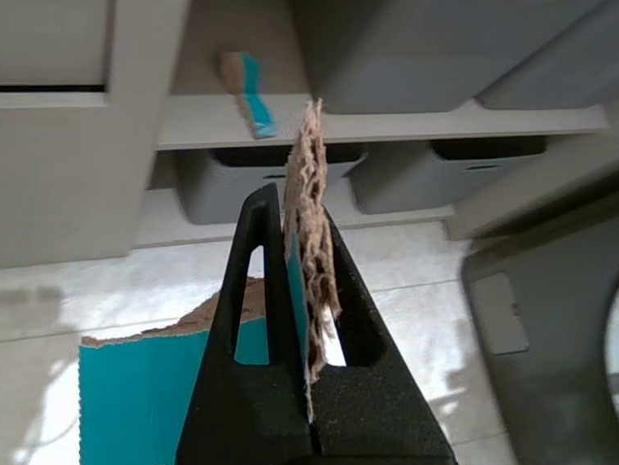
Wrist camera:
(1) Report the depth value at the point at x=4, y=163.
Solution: 20.8 inches
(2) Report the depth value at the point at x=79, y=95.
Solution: 18.6 inches
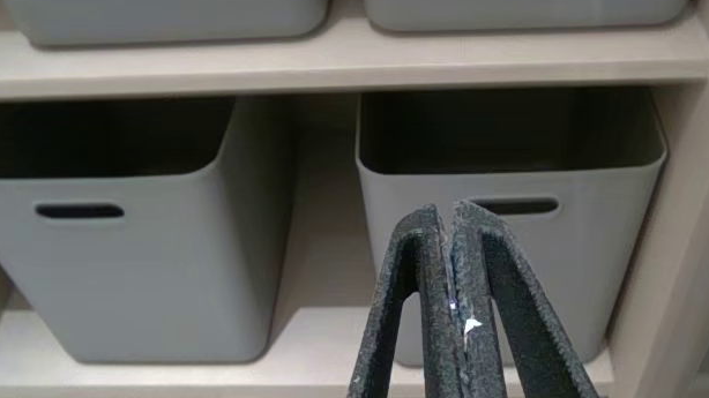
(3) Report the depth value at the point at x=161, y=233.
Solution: 26.9 inches
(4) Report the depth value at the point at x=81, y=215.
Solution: 26.8 inches
